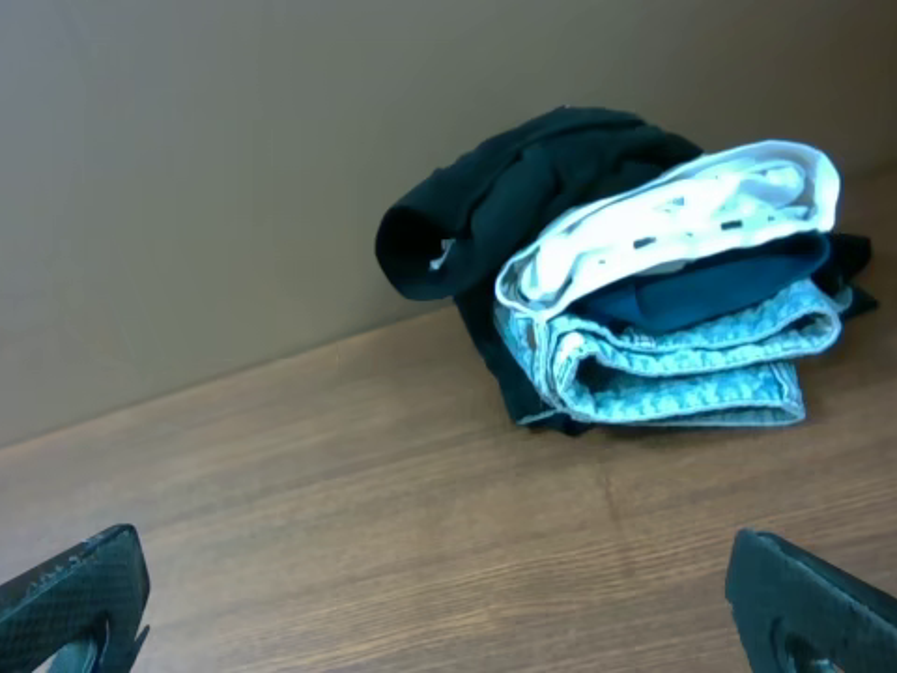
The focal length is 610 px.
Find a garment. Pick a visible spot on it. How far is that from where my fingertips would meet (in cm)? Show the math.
Where the fingertips would meet: pixel (448, 557), depth ≈ 9.5 cm
Garment: pixel (707, 374), depth ≈ 34.9 cm
Forward = object depth - fingertip depth = 34.9 - 9.5 = 25.4 cm
Right of the fingertips ≈ 14.9 cm
Down from the fingertips ≈ -1.2 cm
Straight-line distance = √(forward² + right² + down²) = √(25.4² + 14.9² + (-1.2)²) = 29.5 cm
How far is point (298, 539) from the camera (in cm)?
39.4
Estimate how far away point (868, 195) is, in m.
0.548
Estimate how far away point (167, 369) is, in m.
0.645
